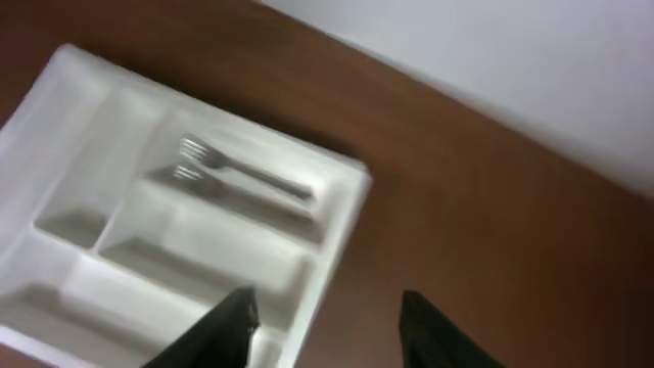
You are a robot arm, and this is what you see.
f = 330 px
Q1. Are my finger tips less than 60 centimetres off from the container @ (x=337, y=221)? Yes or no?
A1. yes

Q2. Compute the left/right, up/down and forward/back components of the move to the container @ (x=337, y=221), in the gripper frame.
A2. 1.5 centimetres to the right, 13.9 centimetres down, 27.7 centimetres forward

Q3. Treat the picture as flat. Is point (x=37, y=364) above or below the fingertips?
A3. below

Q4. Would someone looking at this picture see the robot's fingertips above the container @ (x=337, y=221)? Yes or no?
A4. no

